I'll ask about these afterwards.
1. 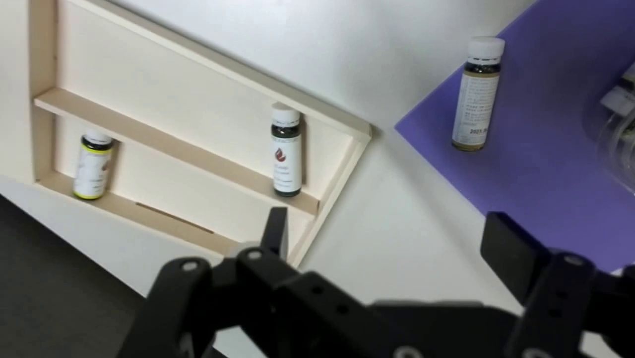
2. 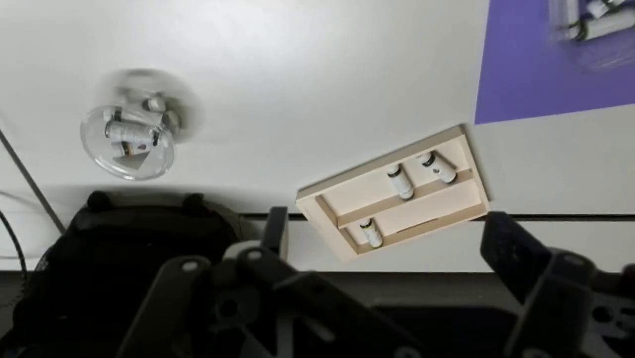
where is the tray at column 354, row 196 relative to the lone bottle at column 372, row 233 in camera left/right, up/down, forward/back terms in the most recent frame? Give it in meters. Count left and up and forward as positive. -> [+0.033, +0.068, -0.028]
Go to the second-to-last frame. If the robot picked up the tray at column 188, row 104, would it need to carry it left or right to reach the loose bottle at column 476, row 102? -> right
